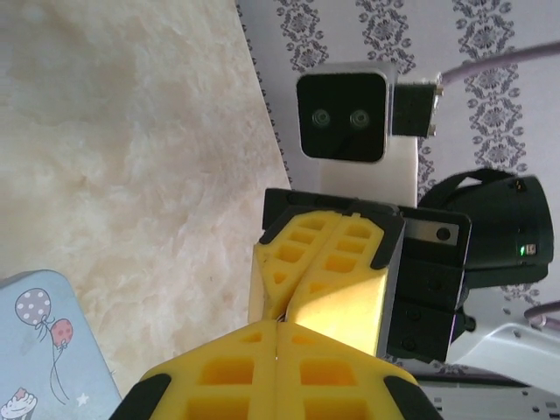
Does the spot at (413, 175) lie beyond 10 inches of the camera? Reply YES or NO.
NO
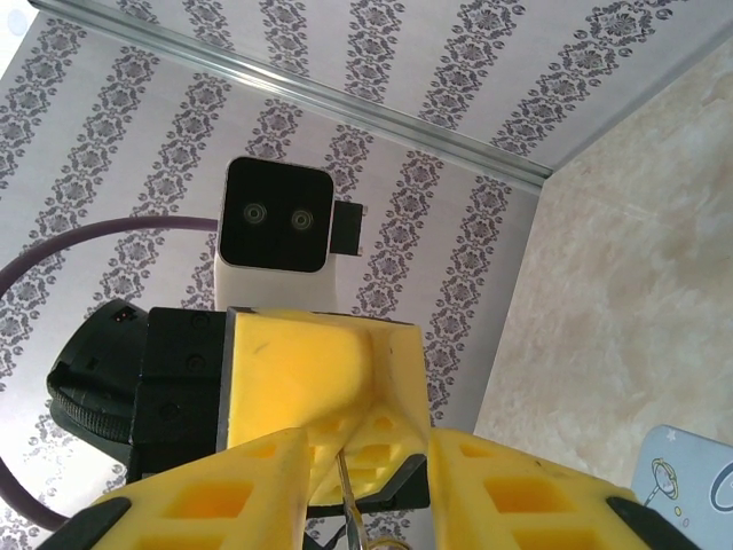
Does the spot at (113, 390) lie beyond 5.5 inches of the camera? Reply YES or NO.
YES
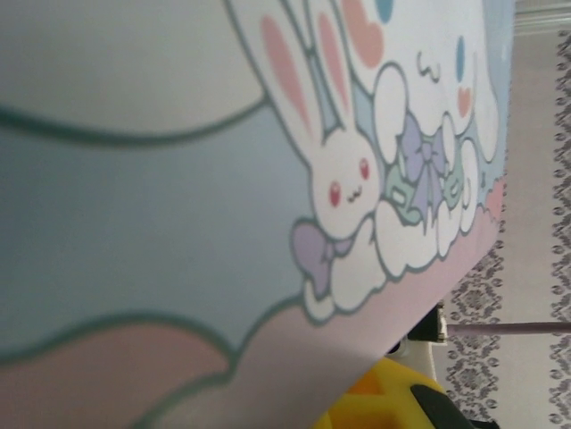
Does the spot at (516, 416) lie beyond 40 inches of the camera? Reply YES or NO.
NO
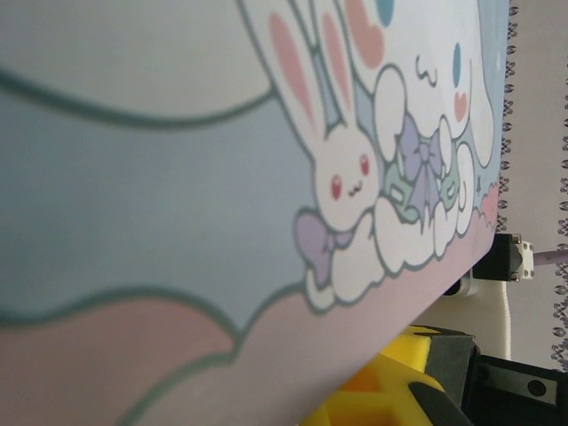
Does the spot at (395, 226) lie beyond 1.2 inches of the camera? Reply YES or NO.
YES
